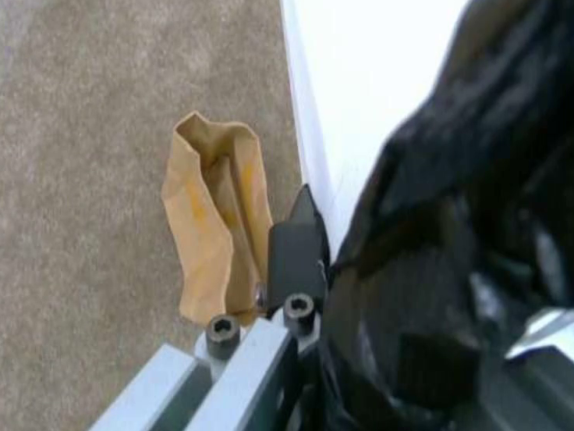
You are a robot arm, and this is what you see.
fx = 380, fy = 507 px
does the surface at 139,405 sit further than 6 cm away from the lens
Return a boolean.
true
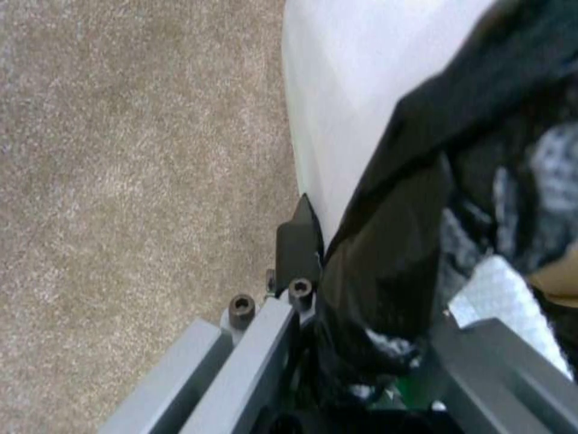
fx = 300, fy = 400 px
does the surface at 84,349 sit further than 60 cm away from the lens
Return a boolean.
false
